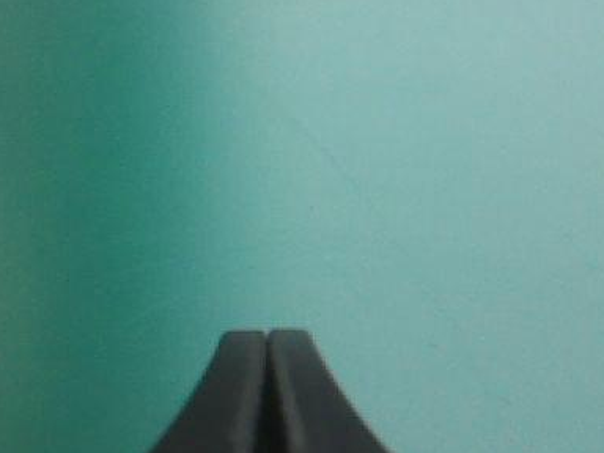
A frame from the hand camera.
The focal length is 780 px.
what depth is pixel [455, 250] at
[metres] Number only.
0.459
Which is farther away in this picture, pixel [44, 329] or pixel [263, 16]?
pixel [263, 16]
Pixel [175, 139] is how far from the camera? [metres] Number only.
0.504
